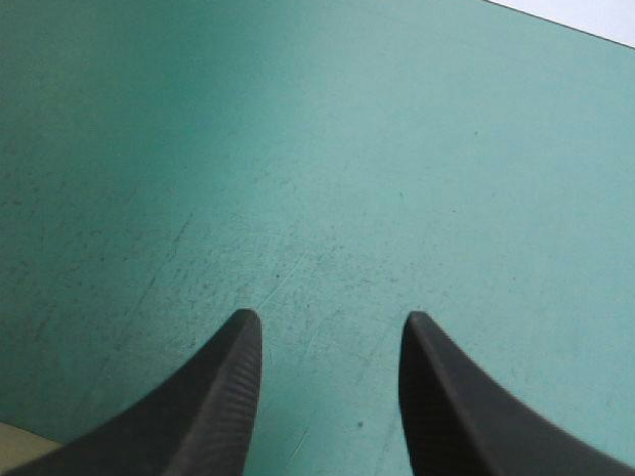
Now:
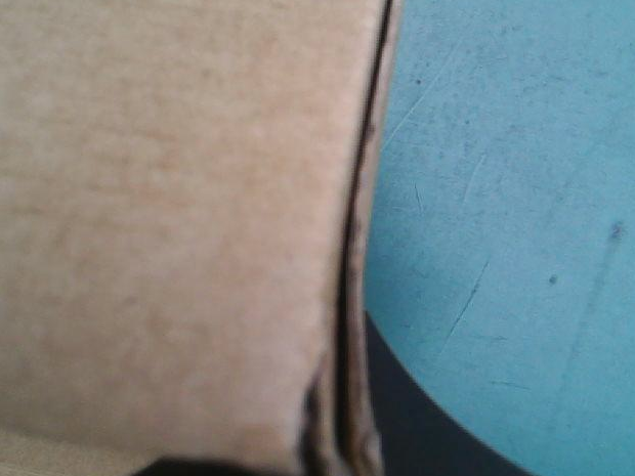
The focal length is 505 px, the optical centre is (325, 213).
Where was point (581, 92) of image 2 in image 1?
[381, 291]
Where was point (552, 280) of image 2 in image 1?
[360, 425]
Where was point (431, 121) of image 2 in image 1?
[284, 303]
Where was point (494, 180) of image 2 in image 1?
[324, 348]
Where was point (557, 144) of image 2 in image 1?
[366, 325]
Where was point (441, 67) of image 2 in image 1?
[293, 267]
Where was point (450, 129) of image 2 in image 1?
[296, 310]
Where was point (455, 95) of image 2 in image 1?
[301, 287]
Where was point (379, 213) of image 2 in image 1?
hidden
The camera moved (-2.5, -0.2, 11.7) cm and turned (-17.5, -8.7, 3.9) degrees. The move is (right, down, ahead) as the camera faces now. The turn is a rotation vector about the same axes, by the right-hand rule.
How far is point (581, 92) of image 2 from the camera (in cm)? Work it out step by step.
In image 1: (381, 291)
Lens distortion: small
Corrected for the turn = (381, 291) rotated by (17.5, 8.7, -3.9) degrees = (461, 129)
Shift in x = 461 - 581 = -120 px
Pixels from centre = 461 - 325 = 136 px
Depth = (focal length * move right - pixels from centre * move ahead) / shift = (505 * (-2.5) - 136 * 11.7) / (-120) = (-1262.5 - 1591.2) / (-120) = -2853.7 / (-120) = 23.8 cm
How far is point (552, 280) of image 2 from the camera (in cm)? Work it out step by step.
In image 1: (360, 425)
Lens distortion: small
Corrected for the turn = (360, 425) rotated by (17.5, 8.7, -3.9) degrees = (442, 257)
Shift in x = 442 - 552 = -110 px
Pixels from centre = 442 - 325 = 117 px
Depth = (focal length * move right - pixels from centre * move ahead) / shift = (505 * (-2.5) - 117 * 11.7) / (-110) = (-1262.5 - 1368.9) / (-110) = -2631.4 / (-110) = 23.9 cm
